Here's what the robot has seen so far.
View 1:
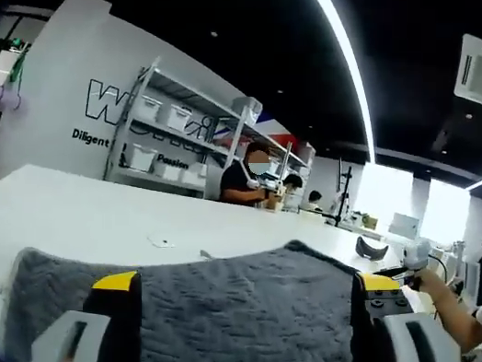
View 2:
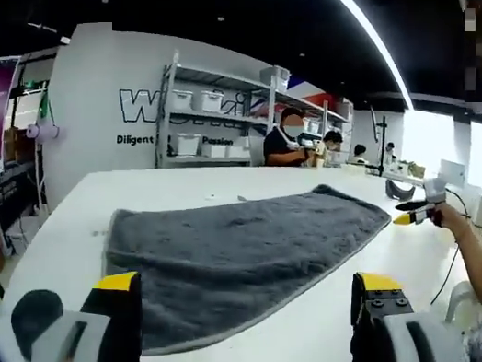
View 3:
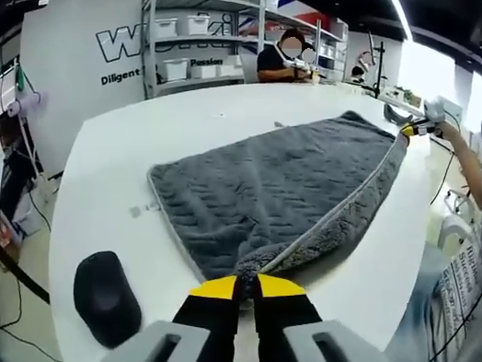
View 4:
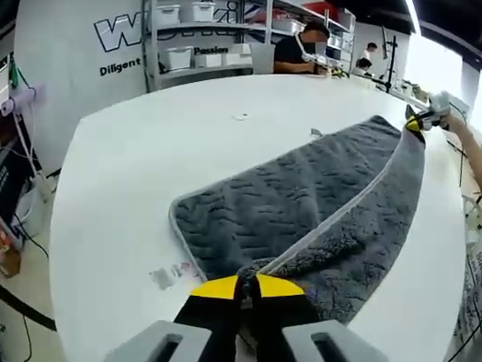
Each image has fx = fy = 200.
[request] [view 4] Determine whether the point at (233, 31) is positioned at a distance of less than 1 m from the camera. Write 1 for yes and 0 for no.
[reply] 0
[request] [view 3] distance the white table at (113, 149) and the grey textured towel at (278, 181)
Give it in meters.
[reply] Around 0.40 m.
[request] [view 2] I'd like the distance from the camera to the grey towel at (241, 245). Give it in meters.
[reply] Around 0.30 m.
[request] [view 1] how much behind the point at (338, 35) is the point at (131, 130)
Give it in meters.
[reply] Around 0.86 m.
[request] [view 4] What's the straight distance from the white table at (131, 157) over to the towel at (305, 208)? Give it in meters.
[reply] Around 0.34 m.
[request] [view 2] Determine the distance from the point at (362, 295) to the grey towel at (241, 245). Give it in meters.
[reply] Around 0.24 m.
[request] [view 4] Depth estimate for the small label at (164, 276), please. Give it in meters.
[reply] Around 0.17 m.
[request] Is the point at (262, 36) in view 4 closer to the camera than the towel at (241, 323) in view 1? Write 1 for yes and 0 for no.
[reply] 0
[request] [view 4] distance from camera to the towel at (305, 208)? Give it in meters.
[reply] Around 0.23 m.
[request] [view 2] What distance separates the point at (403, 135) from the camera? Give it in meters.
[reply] Around 4.45 m.
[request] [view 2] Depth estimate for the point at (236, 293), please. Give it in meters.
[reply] Around 0.19 m.
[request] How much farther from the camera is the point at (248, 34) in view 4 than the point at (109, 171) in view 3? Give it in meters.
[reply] 2.16 m.
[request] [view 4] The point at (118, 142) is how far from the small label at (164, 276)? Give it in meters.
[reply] Around 0.39 m.
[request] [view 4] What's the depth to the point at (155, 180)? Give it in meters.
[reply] Around 0.30 m.
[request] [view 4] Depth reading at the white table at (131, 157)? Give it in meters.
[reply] Around 0.35 m.
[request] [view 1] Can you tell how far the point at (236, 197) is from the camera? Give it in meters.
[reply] Around 1.51 m.
